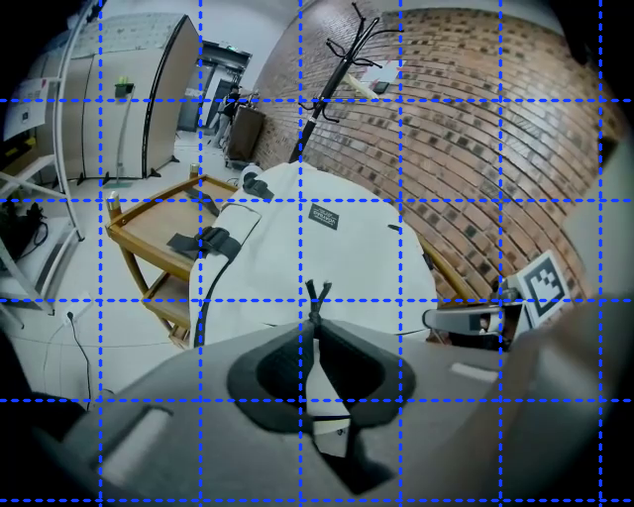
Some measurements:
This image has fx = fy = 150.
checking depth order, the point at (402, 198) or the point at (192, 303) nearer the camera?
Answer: The point at (192, 303) is the nearer one.
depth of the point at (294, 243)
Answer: Close to 0.172 meters.
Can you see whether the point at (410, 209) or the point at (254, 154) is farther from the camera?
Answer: It would be the point at (254, 154).
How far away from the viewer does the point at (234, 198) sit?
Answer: Roughly 0.209 meters from the viewpoint.
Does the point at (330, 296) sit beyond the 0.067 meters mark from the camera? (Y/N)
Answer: Y
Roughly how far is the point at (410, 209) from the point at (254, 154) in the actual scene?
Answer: Best guess: 2.818 meters.
